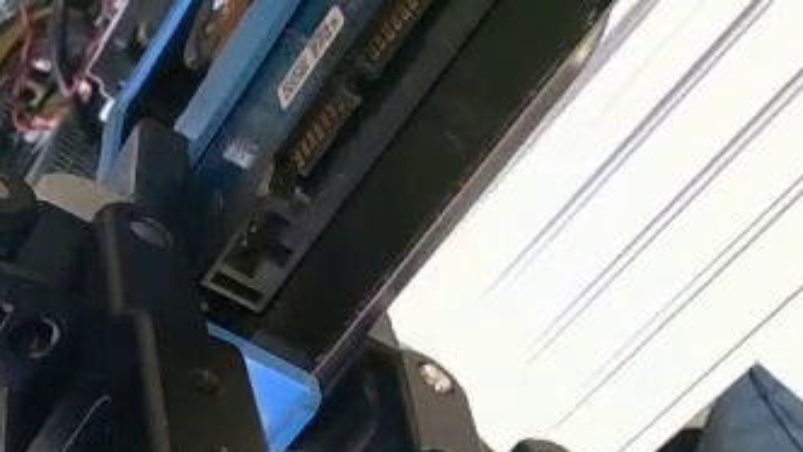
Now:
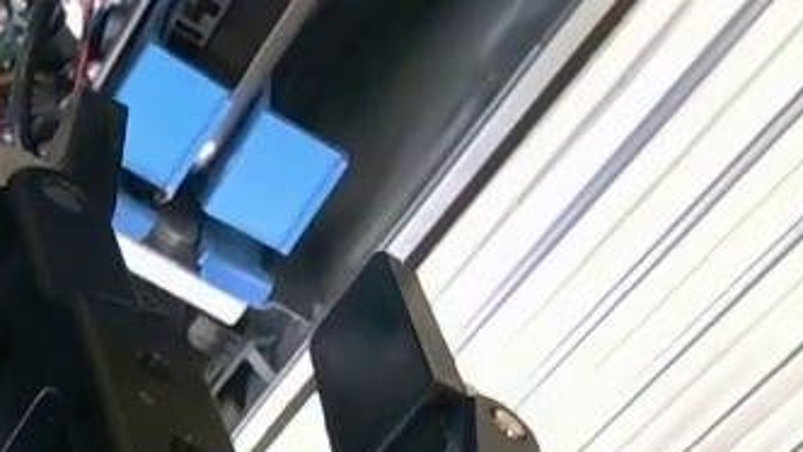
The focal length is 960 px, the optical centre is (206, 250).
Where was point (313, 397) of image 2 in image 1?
hidden
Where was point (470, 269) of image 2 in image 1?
hidden
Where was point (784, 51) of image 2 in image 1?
[693, 16]
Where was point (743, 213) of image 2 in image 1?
[660, 156]
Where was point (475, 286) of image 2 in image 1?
hidden
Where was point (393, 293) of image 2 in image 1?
moved
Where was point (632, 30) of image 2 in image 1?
out of view
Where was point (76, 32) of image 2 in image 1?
out of view
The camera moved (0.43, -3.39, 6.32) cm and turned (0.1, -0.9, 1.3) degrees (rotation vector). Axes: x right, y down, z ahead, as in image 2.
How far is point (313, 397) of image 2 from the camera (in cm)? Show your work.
Same point in image 1: hidden, so can't triangulate
Estimated depth ≈ 21.7 cm
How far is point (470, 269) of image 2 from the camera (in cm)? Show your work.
Same point in image 1: hidden, so can't triangulate
Estimated depth ≈ 39.6 cm
